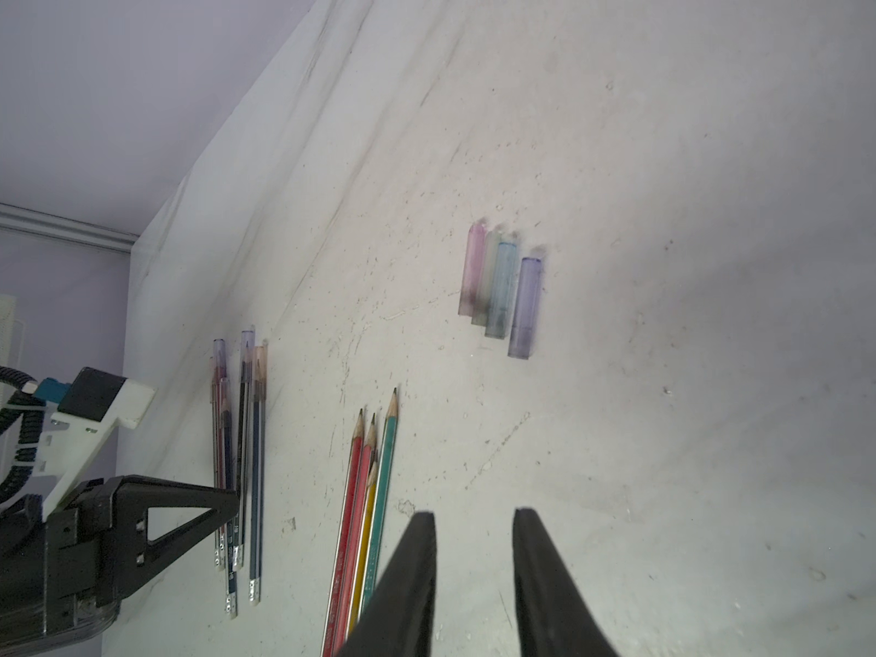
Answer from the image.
(1) Is the pencil located at (357, 434) to the gripper's left or to its right? Reply in plain English.
Solution: Going by the photo, left.
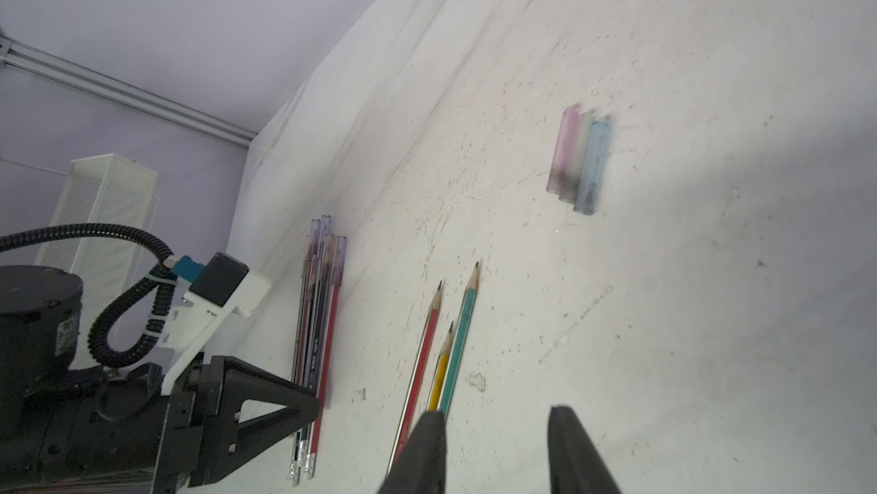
(2) Is the yellow pencil located at (447, 345) to the gripper's left or to its right? Reply in plain English.
Solution: Going by the photo, left.
